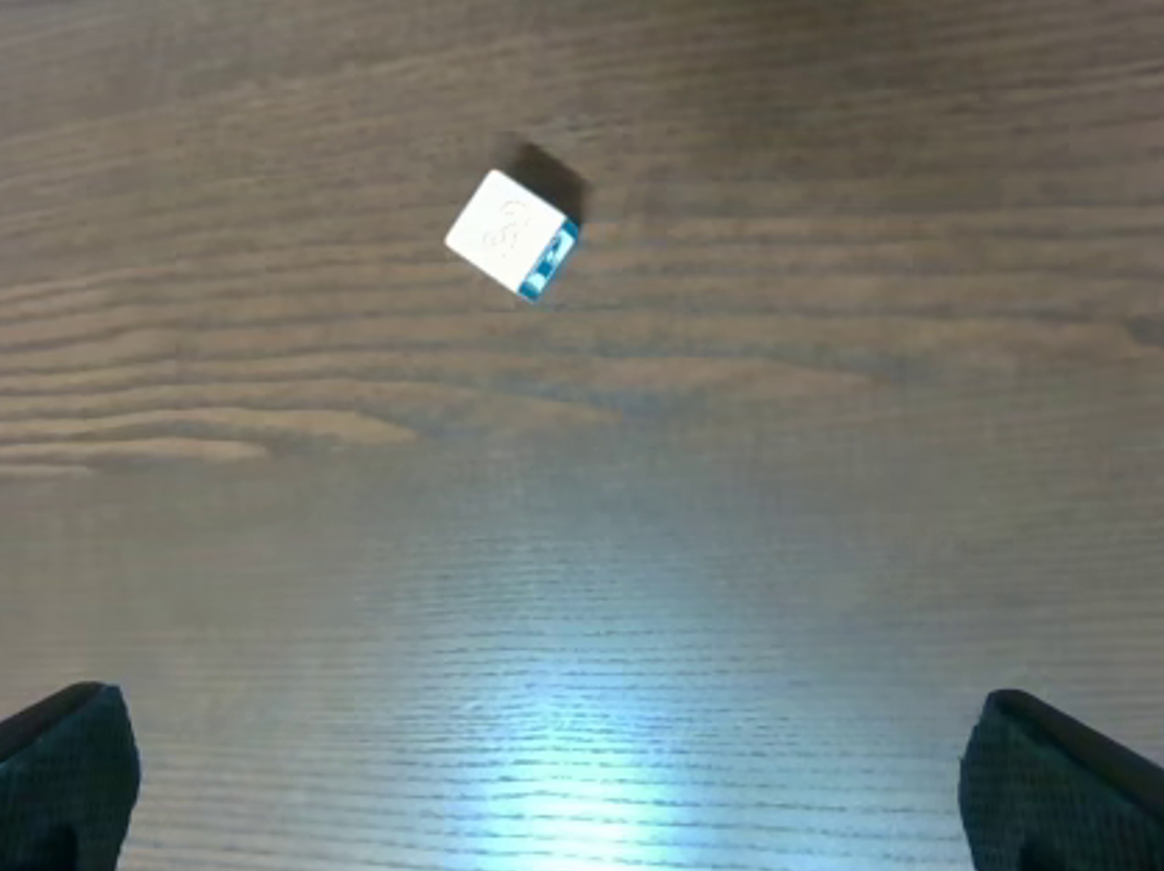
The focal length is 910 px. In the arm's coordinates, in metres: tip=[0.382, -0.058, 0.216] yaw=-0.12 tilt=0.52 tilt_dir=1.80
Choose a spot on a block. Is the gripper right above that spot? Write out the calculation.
Block: at (512, 235)
Spot straight below the gripper: (661, 533)
Error right in the image ≈ -0.046 m
Error up in the image ≈ 0.098 m
Image right, in the arm's axes = (cos(yaw), sin(yaw)) = (cos(-0.12), sin(-0.12)) = (0.993, -0.120)
Image up, in the arm's axes = (-sin(yaw), cos(yaw)) = (0.120, 0.993)
Move = error right * image right + error up * image up = -0.046 * (0.993, -0.120) + 0.098 * (0.120, 0.993) = (-0.034, 0.103) m
Goal = tip + move = (0.382, -0.058) + (-0.034, 0.103) = (0.348, 0.045) m
Distance to move = sqrt((-0.034)^2 + 0.103^2) = 0.108 m
Lined up (within 0.02 m)? 0.108 >= 0.02, so no
